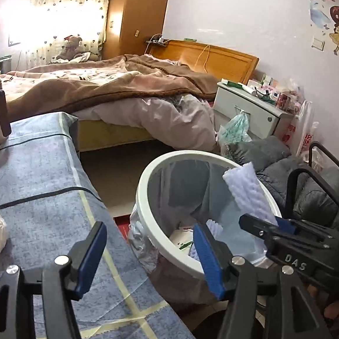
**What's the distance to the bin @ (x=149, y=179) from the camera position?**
around 9.7 in

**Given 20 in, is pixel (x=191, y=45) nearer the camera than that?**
no

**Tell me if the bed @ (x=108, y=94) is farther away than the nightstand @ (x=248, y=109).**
no

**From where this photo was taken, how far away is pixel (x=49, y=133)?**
around 11.6 in

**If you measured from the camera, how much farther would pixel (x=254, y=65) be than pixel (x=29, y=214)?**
around 33.7 in

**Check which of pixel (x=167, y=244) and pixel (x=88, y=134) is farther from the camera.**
pixel (x=88, y=134)

